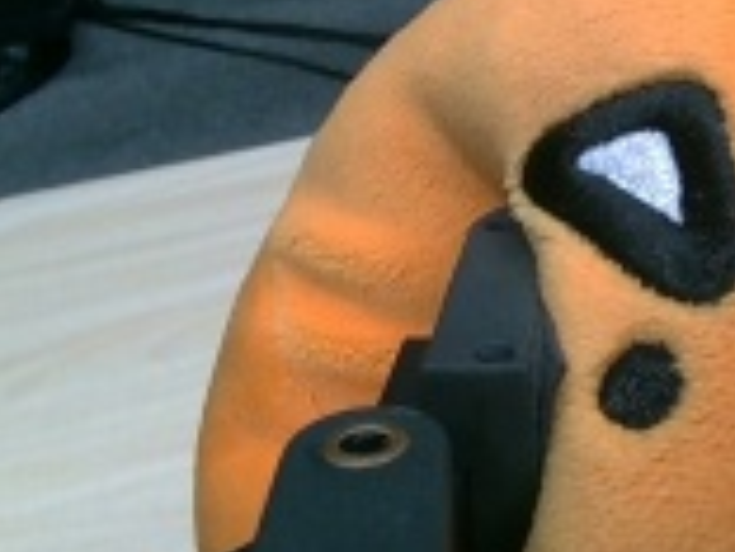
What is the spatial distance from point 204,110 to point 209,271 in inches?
47.83

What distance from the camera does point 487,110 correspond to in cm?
9.8

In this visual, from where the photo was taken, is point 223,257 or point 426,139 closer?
point 426,139

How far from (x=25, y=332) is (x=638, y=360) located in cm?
38.8

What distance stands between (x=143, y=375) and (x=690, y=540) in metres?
0.353

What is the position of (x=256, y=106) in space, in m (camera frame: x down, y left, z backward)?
(-0.258, 0.158, -1.616)

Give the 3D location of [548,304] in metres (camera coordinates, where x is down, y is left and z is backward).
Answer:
(0.002, -0.016, -0.087)

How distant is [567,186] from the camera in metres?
0.089

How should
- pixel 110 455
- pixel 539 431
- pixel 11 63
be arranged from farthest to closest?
pixel 11 63
pixel 110 455
pixel 539 431

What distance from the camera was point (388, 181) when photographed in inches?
4.55

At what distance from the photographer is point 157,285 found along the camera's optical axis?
17.47 inches

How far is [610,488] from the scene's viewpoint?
0.077 metres

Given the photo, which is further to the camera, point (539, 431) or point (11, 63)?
point (11, 63)

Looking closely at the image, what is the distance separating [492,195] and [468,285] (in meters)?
0.018

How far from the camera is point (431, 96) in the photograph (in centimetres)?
10.9

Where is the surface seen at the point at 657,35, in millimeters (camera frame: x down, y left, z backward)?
(-22, -26, -88)

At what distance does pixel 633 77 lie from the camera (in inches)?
3.45

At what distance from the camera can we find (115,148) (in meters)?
1.591

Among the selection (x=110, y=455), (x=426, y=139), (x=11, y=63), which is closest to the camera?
(x=426, y=139)

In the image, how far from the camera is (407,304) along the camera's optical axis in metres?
0.114

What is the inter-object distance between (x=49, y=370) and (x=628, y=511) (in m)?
0.370

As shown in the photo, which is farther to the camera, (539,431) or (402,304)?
(402,304)

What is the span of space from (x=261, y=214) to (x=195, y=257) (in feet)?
0.110
